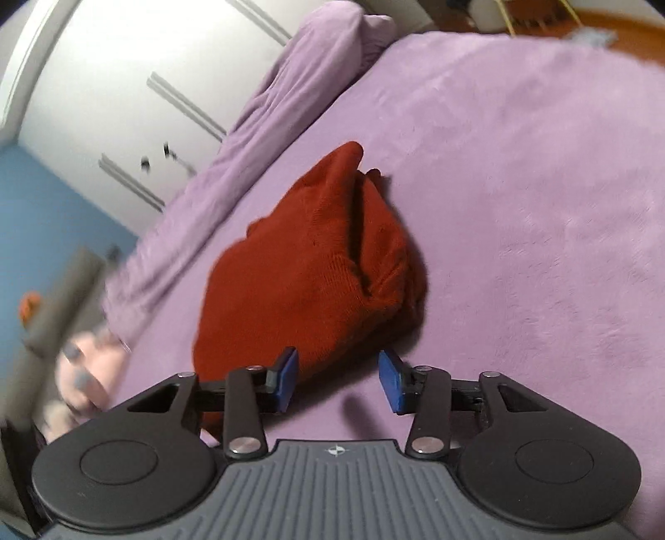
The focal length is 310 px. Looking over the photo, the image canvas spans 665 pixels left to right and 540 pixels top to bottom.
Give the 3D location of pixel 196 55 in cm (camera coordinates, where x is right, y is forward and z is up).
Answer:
(-93.1, 149.3, 151.5)

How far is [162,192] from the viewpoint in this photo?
212.1 centimetres

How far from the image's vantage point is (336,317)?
0.153m

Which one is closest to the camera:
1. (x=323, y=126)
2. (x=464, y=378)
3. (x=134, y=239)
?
(x=464, y=378)

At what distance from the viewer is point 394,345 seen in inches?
6.57

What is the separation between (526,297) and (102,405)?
1262mm

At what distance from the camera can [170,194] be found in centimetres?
214.7

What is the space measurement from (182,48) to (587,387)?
7.810 feet

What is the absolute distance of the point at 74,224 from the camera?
1.808 metres

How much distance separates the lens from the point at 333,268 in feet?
0.558

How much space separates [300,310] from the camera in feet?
0.568

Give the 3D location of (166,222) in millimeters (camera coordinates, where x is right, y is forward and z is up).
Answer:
(-620, 996, 221)

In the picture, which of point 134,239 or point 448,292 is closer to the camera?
point 448,292

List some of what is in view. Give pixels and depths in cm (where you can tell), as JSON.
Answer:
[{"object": "blue wall", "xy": [42, 199]}, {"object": "sweater", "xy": [307, 270], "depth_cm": 18.1}]

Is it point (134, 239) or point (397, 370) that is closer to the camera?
point (397, 370)

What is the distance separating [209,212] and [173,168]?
5.621 feet

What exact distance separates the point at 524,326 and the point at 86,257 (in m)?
2.282

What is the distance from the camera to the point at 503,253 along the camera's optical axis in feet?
0.476
